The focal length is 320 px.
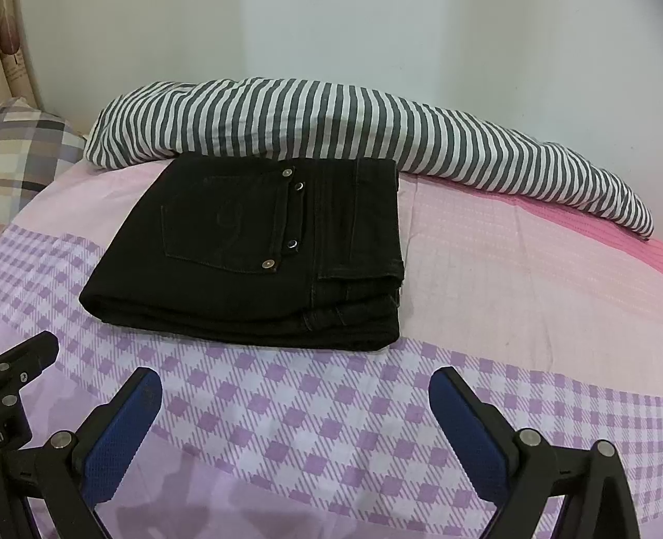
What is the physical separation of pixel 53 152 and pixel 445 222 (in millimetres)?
655

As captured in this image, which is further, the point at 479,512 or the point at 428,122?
the point at 428,122

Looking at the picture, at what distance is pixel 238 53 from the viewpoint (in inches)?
18.03

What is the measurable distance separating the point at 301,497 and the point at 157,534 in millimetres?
85

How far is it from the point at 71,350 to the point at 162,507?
0.15m

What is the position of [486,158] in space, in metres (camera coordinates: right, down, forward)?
(0.205, -0.142, 0.363)

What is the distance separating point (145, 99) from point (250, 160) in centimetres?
25.1

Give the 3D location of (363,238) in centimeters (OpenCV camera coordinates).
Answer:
(2.0, -2.0, 20.1)

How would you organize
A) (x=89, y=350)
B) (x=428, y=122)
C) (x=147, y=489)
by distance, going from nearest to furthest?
(x=147, y=489) < (x=89, y=350) < (x=428, y=122)

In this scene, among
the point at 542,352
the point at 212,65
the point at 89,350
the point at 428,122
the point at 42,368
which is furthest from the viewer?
the point at 212,65

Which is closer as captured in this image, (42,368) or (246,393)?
(42,368)

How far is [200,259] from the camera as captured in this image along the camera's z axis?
0.672ft

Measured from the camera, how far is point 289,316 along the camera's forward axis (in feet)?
0.60

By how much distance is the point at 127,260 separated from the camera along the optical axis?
0.20 metres

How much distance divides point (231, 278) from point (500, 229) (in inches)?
12.16

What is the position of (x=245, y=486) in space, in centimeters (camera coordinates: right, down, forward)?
(-4.3, 11.6, 13.7)

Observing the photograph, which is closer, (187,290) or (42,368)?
(42,368)

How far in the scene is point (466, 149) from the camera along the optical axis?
0.36m

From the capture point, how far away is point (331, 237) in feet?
0.69

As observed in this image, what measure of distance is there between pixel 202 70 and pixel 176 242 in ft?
1.53

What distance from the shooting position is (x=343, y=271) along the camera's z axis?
185 millimetres

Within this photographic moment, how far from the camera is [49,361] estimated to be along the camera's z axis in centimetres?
9.6

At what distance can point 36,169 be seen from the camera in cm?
35.5
